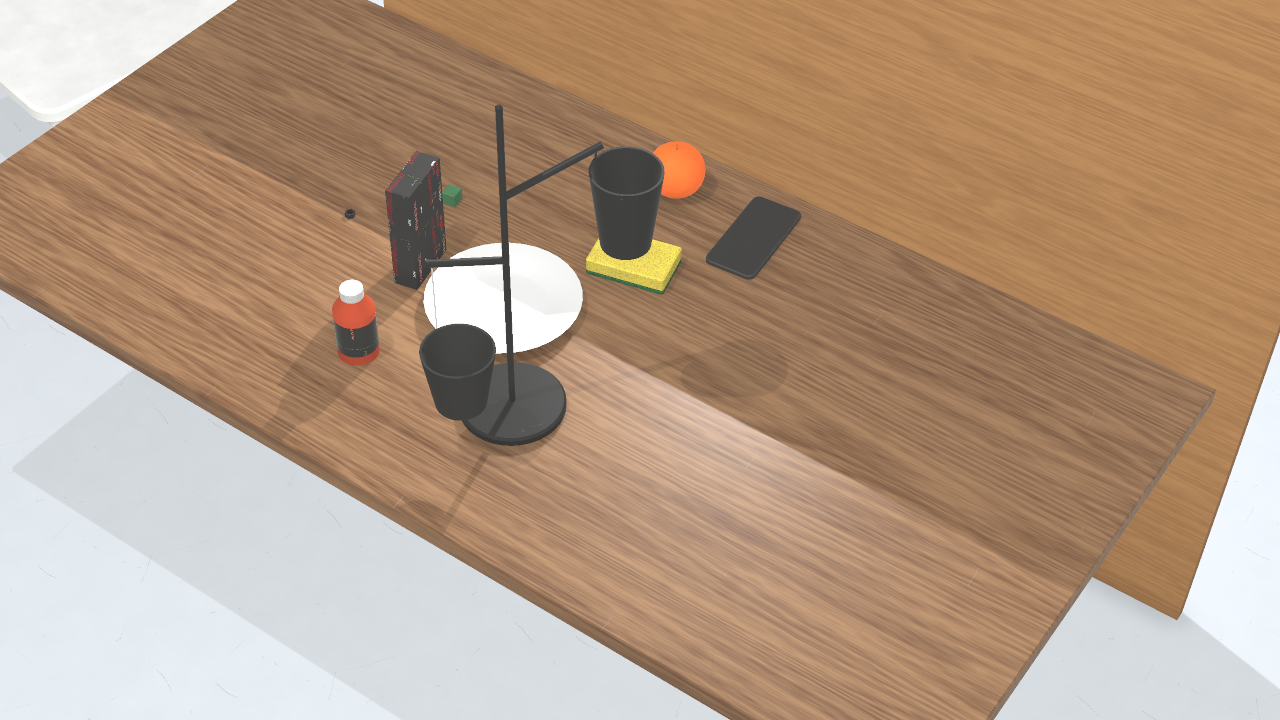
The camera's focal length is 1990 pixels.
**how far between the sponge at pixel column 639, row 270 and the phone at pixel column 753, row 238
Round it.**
approx. 0.2 m

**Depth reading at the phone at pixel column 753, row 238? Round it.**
approx. 2.7 m

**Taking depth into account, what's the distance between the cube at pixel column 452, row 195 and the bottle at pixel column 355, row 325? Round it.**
approx. 0.3 m

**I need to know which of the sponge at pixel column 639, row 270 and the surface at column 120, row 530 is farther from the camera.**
the surface at column 120, row 530

